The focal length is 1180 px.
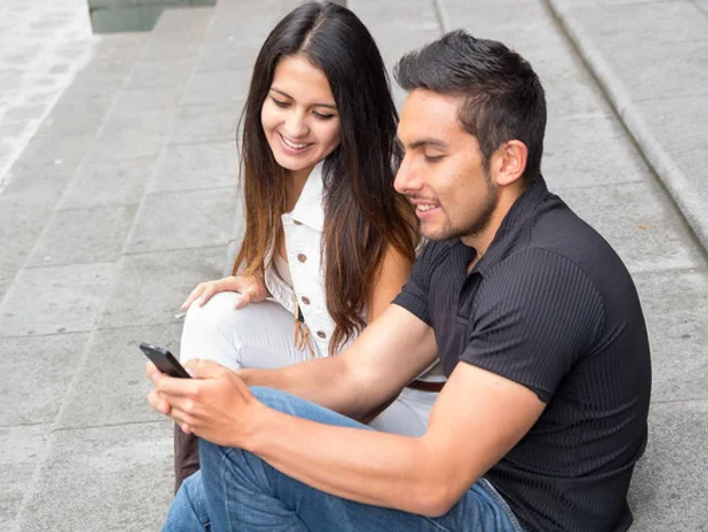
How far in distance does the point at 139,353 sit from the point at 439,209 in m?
2.42

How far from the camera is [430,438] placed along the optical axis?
227 centimetres

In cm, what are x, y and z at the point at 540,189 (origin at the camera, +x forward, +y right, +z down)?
(256, 40, -17)

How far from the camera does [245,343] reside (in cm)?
342

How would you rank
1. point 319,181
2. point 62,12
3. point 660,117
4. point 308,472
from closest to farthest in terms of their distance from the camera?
1. point 308,472
2. point 319,181
3. point 660,117
4. point 62,12

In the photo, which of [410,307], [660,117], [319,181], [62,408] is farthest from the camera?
[660,117]

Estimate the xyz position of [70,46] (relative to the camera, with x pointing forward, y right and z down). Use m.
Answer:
(10.34, -2.48, -1.92)

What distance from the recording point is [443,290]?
2702 mm

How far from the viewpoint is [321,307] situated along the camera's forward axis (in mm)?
3397

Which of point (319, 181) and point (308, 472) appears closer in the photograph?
point (308, 472)

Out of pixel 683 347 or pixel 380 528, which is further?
pixel 683 347

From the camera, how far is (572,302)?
7.48ft

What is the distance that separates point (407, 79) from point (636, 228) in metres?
2.48

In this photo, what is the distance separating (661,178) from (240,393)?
321 centimetres

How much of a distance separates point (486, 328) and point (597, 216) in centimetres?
283

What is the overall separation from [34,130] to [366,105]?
209 inches

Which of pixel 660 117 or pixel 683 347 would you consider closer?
pixel 683 347

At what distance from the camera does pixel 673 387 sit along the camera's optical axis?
3.65 metres

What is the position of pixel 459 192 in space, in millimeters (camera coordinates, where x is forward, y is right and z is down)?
(2544, 228, -159)

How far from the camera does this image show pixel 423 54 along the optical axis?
2628 millimetres

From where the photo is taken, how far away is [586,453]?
2469 millimetres

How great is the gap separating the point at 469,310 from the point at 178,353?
2.28m

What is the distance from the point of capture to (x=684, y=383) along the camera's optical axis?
3.67 metres
